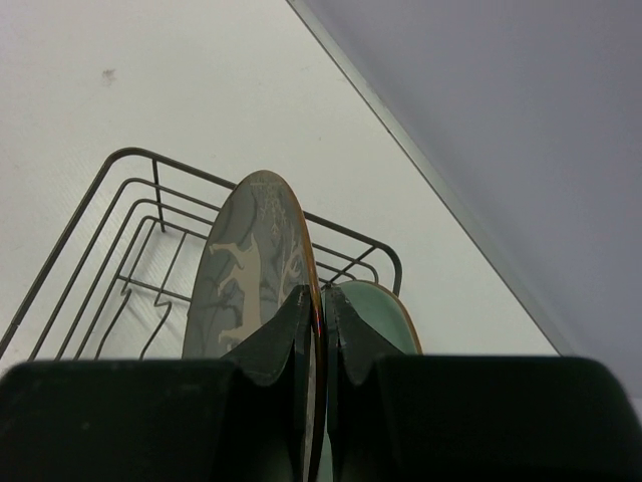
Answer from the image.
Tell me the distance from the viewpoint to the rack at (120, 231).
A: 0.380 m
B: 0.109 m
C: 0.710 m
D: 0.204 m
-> A
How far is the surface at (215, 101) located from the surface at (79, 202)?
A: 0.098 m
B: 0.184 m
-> B
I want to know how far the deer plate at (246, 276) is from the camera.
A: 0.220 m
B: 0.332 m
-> A
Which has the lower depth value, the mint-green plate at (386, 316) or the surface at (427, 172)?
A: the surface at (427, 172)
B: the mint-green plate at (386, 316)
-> B
